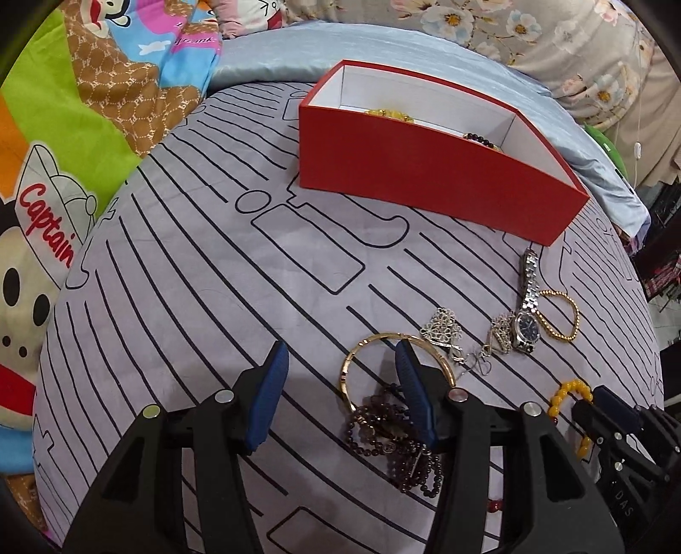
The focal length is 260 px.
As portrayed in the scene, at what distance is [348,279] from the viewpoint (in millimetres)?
149

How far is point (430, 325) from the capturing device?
139 mm

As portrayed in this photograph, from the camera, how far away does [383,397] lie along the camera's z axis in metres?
0.117

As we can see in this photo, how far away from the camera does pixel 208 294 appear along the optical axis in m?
0.135

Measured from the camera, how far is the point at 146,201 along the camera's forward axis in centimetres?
16.6

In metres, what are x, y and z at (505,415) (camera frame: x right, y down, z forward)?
(0.055, 0.046, 0.065)

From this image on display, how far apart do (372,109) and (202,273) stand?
26.4cm

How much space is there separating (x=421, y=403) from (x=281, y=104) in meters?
0.337

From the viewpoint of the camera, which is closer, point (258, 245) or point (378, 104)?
point (258, 245)

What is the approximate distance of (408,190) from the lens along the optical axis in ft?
0.557

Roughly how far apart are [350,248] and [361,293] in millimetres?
31

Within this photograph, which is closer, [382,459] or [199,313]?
[382,459]

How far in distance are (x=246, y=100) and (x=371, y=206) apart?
0.859 feet

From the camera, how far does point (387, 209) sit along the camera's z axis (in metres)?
0.181

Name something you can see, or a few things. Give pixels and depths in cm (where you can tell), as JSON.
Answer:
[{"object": "yellow bracelet", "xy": [390, 113]}, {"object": "dark bead bracelet", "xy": [481, 139]}, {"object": "cartoon monkey blanket", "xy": [64, 149]}, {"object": "gold bangle", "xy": [353, 362]}, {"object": "dark purple bead string", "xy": [395, 439]}, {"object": "red box", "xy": [430, 170], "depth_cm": 15.1}]

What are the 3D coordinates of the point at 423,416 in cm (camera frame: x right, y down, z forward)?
(2.7, 4.5, 7.3)

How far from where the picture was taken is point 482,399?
11.9 cm

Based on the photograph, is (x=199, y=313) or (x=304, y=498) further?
(x=199, y=313)
